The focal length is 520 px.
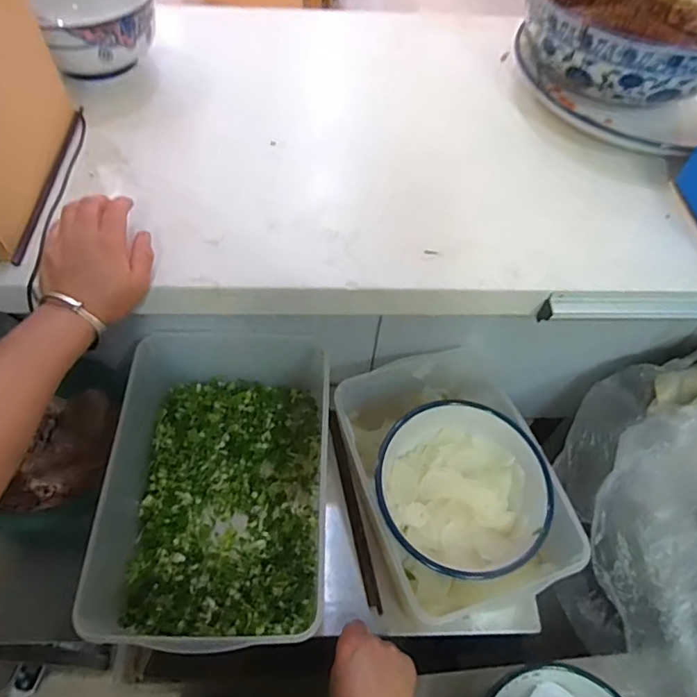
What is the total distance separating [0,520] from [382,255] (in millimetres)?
472

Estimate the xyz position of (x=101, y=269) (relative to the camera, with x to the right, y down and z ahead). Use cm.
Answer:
(-21.7, -6.9, 45.6)

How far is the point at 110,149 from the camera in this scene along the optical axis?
23.07 inches

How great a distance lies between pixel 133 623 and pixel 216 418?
22.7 cm

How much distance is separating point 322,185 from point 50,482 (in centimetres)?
45.2

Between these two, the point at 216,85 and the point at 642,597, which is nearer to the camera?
the point at 642,597

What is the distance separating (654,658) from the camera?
1.715 feet

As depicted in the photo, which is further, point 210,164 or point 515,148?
point 515,148

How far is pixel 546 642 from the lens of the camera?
2.036ft

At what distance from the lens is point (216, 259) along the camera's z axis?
0.52 meters

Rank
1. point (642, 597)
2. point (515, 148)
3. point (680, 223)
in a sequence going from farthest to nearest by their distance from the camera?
point (515, 148) → point (680, 223) → point (642, 597)

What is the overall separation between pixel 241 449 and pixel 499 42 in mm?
702

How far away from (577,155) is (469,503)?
447 mm

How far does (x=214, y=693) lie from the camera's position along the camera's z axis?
107.0 centimetres

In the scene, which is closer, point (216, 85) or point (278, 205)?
point (278, 205)

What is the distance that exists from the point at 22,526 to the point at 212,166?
1.448ft

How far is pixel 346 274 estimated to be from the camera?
51.6cm

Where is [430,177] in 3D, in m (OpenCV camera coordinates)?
(0.096, -0.200, 0.613)

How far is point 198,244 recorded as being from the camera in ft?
1.71

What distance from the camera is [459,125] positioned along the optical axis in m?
0.67

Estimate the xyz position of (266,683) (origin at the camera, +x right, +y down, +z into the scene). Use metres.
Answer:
(-0.171, 0.694, 1.065)

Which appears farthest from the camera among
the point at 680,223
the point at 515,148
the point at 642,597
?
the point at 515,148

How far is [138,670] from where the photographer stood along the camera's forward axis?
1.05 m
